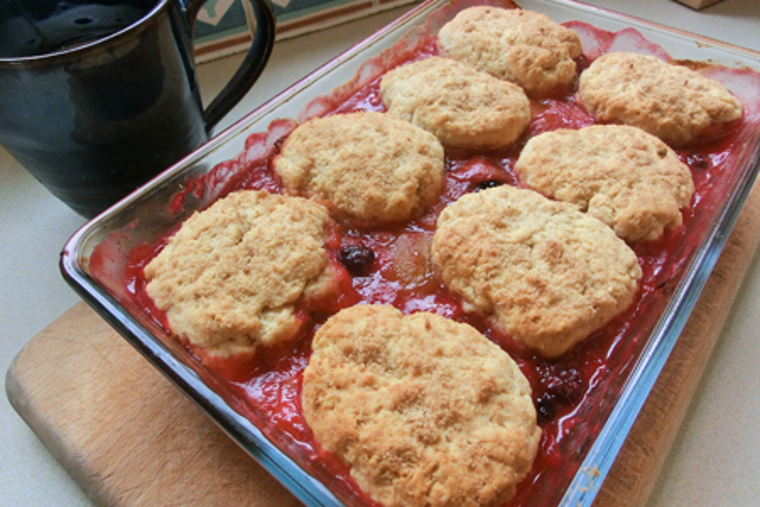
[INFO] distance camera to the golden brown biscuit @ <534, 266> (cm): 30.0
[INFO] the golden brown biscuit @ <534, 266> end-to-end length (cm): 7.2
